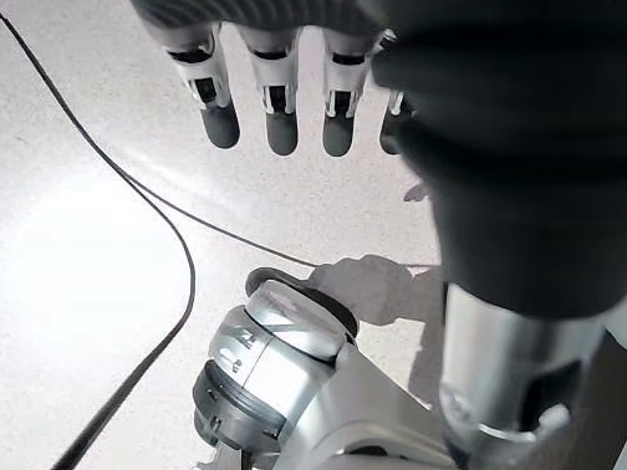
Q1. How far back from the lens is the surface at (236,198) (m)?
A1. 0.660 metres

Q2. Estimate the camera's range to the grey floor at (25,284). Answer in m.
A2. 0.603 metres

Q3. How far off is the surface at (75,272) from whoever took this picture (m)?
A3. 0.611 metres

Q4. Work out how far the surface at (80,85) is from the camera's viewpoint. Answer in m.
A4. 0.651 metres

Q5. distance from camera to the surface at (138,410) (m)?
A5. 0.598 metres

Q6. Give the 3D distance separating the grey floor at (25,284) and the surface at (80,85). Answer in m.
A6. 0.339 metres

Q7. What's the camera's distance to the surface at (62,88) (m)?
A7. 0.648 metres

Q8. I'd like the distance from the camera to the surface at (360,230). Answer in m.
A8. 0.681 metres

